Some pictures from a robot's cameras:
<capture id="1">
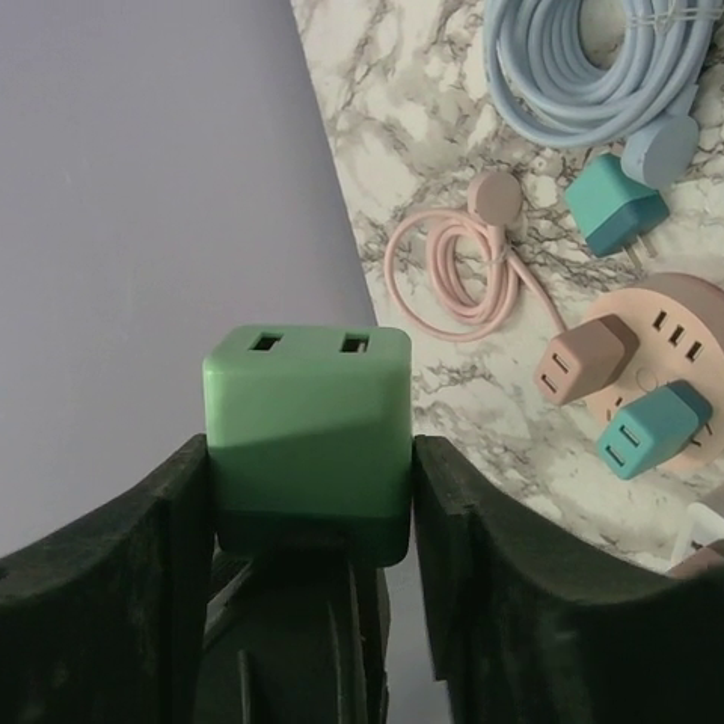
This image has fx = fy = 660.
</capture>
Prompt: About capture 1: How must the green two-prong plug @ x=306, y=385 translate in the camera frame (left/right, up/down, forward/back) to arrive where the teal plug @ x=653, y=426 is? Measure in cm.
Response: right by 15.7 cm, down by 2.6 cm and forward by 19.9 cm

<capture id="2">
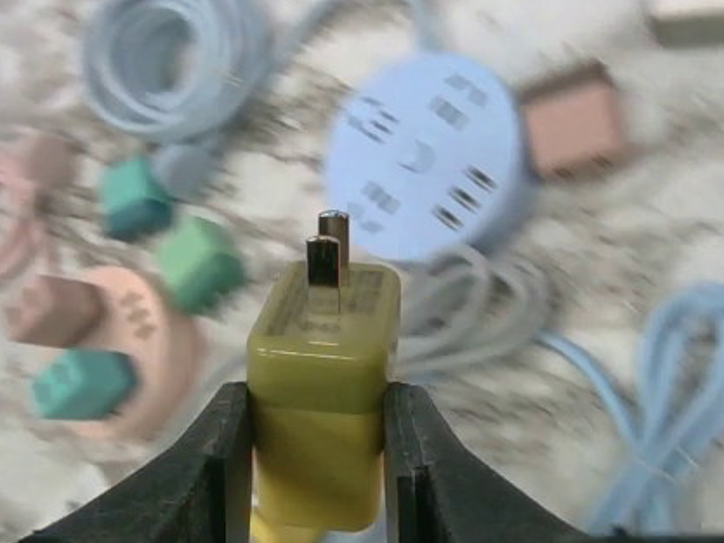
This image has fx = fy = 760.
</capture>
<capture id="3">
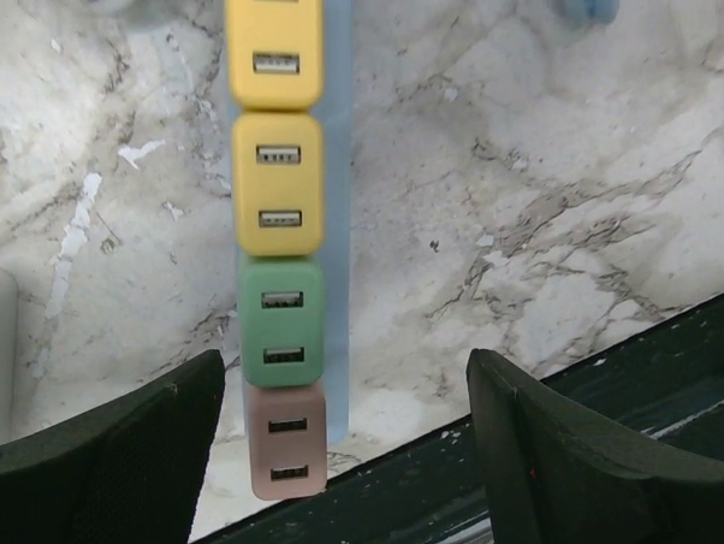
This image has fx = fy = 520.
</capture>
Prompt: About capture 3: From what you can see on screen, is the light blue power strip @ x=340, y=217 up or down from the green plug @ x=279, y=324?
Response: up

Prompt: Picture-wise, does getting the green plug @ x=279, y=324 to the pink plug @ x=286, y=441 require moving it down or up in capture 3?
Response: down

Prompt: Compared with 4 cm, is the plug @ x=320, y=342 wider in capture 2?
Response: nope

